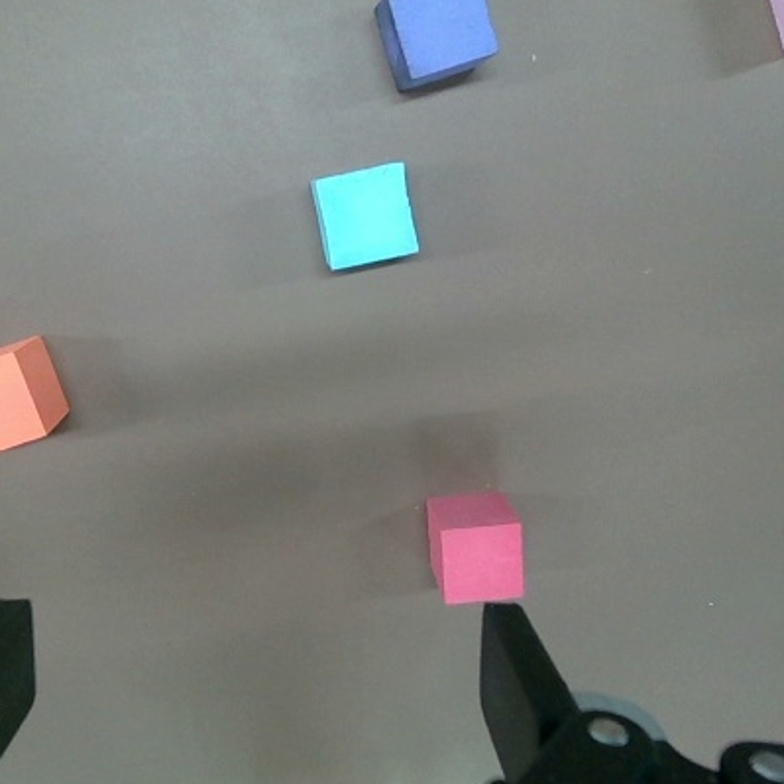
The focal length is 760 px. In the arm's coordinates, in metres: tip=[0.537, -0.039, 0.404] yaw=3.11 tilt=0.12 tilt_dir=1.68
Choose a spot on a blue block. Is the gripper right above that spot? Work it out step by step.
Blue block: pixel (435, 28)
Spot straight below the gripper: (285, 300)
Gap right in the picture ≈ 0.099 m
Gap up in the picture ≈ 0.180 m
Picture right, in the arm's axes = (cos(yaw), sin(yaw)) = (cos(3.11), sin(3.11)) = (-1.000, 0.032)
Picture up, in the arm's axes = (-sin(yaw), cos(yaw)) = (-0.032, -1.000)
Move = gap right * picture right + gap up * picture up = 0.099 * (-1.000, 0.032) + 0.180 * (-0.032, -1.000) = (-0.105, -0.177) m
Goal = tip + move = (0.537, -0.039) + (-0.105, -0.177) = (0.432, -0.216) m
Length of the move = sqrt((-0.105)^2 + (-0.177)^2) = 0.206 m
Lined up (within 0.02 m)? 0.206 >= 0.02, so no
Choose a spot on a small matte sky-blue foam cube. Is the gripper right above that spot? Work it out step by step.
Small matte sky-blue foam cube: pixel (362, 205)
Spot straight below the gripper: (285, 300)
Gap right in the picture ≈ 0.054 m
Gap up in the picture ≈ 0.072 m
Picture right, in the arm's axes = (cos(yaw), sin(yaw)) = (cos(3.11), sin(3.11)) = (-1.000, 0.032)
Picture up, in the arm's axes = (-sin(yaw), cos(yaw)) = (-0.032, -1.000)
Move = gap right * picture right + gap up * picture up = 0.054 * (-1.000, 0.032) + 0.072 * (-0.032, -1.000) = (-0.056, -0.070) m
Goal = tip + move = (0.537, -0.039) + (-0.056, -0.070) = (0.481, -0.109) m
Length of the move = sqrt((-0.056)^2 + (-0.070)^2) = 0.090 m
Lined up (within 0.02 m)? 0.090 >= 0.02, so no
